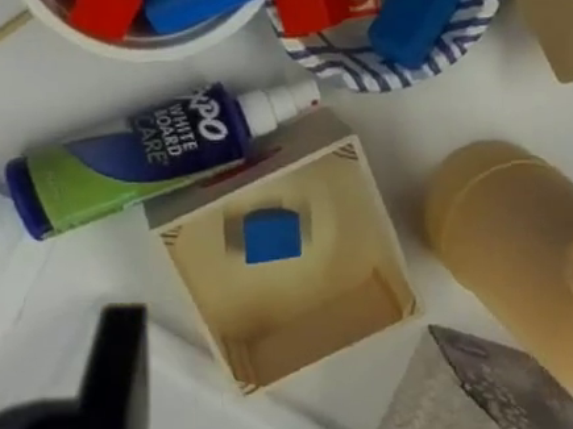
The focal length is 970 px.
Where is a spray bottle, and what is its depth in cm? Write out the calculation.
Location: (78, 180)
Edges: (16, 203), (318, 90)
Size in pixels = √((318 - 16)² + (203 - 90)²) = 322 px
Real size ≈ 19.0 cm
Distance from the camera = focal length × real size / size in pixels = 970 × 19.0 / 322 = 57.2 cm
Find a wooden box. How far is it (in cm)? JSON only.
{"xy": [289, 309], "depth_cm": 66.6}
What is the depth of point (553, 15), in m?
0.576
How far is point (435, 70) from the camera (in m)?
0.578
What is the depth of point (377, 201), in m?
0.575
